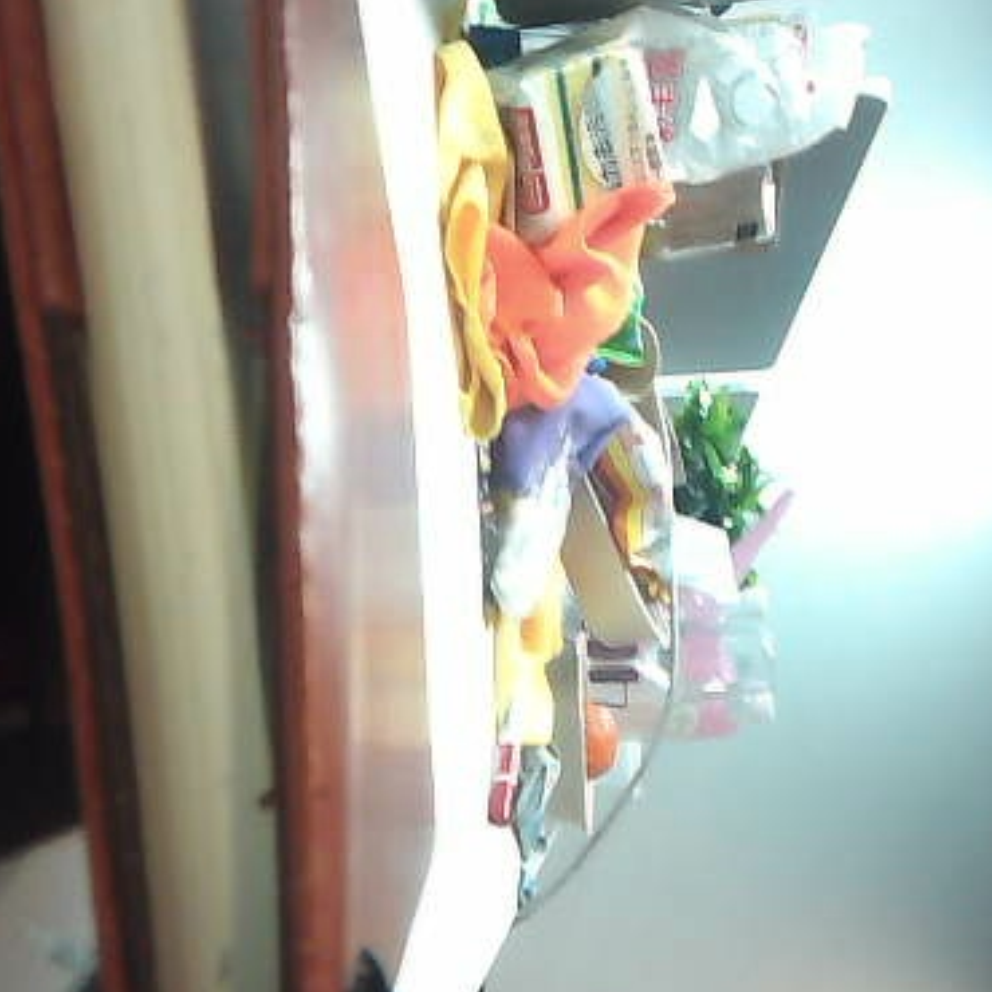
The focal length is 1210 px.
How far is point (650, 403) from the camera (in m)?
1.07
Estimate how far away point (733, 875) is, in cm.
449.1
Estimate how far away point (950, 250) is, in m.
4.38
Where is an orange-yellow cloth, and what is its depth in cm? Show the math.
Location: (470, 135)
Edge pixels: (473, 52), (473, 435)
Apparent size = 435 - 52 = 383 px
Physical size: about 24.2 cm
Depth = focal length * physical size / apparent size = 1210 * 24.2 / 383 = 76.5 cm
